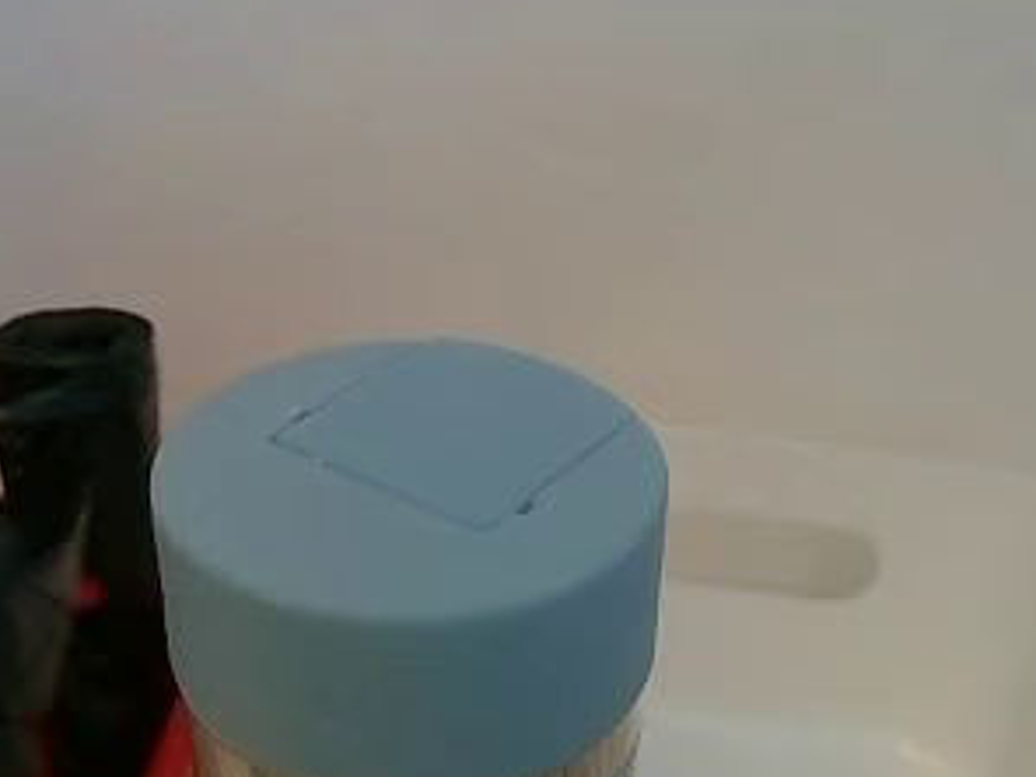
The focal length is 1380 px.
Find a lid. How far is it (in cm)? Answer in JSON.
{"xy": [407, 533], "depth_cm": 11.6}
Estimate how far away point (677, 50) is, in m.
0.465
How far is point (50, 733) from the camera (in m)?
0.428
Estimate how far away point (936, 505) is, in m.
0.456
